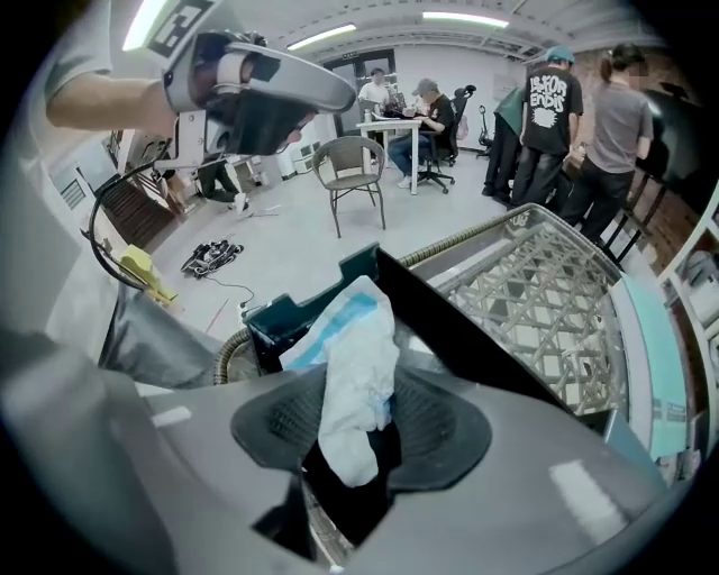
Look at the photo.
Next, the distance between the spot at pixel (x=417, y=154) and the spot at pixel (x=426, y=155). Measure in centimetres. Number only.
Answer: 16.9
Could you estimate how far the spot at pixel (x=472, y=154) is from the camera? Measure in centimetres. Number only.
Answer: 290.4
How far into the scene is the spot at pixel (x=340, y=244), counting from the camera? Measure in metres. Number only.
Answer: 1.318
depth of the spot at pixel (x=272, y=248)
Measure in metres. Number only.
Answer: 1.437
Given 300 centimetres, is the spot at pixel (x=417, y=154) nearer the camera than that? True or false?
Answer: true
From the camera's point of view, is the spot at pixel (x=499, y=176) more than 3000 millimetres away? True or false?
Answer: false
